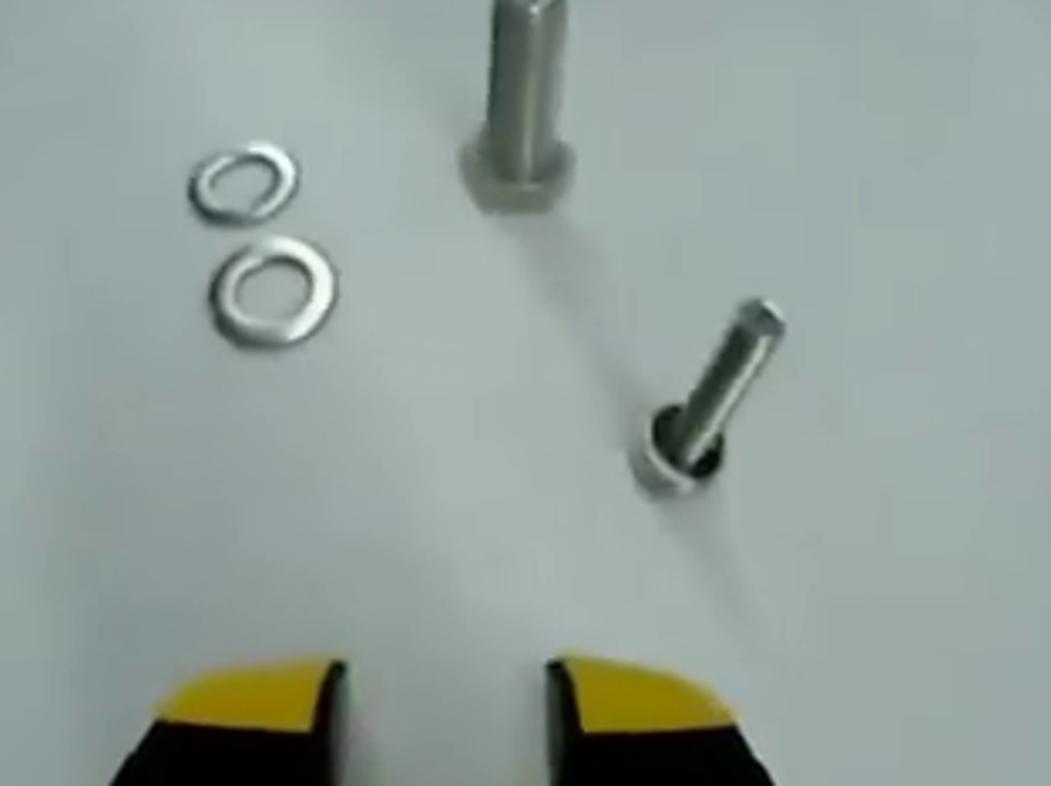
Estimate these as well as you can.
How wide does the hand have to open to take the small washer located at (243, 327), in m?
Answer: About 0.035 m across.
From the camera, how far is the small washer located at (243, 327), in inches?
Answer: That's 7.4 in.
